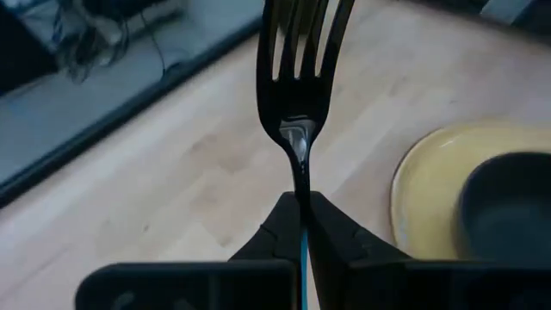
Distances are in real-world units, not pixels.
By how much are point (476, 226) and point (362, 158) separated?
13.8 cm

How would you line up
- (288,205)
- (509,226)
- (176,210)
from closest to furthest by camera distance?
(288,205) → (509,226) → (176,210)

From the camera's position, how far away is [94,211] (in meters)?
0.344

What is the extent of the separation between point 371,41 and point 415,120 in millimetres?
176

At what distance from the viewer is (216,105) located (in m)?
0.420

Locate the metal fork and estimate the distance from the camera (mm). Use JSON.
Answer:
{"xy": [298, 95], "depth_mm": 94}

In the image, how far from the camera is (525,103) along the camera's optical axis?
0.363 meters

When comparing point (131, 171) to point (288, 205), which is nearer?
point (288, 205)

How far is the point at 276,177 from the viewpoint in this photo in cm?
34.3

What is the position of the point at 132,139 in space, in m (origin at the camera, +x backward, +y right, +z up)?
(-0.401, -0.211, 0.026)

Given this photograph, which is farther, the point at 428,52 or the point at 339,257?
the point at 428,52

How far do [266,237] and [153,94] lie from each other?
426mm

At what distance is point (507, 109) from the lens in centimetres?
36.1

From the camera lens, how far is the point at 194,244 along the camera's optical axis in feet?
1.011

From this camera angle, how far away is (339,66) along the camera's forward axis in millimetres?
439

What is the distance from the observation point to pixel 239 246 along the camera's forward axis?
0.302m

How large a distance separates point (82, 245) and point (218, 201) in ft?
0.541

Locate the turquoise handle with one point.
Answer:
[304, 237]

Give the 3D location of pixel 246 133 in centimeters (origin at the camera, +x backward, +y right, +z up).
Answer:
(-38.5, -4.3, 3.3)
